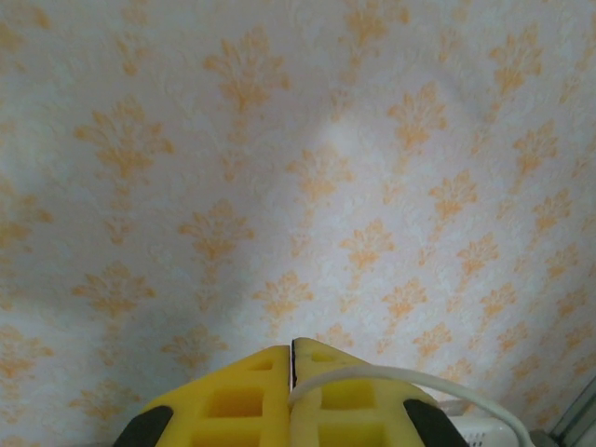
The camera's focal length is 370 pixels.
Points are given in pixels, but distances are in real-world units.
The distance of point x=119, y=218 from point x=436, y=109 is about 10 inches.
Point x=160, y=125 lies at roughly 9 inches from the camera.
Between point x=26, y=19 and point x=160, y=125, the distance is 3 inches.
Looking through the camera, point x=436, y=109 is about 12 inches away.
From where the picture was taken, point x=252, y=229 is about 12 inches away.
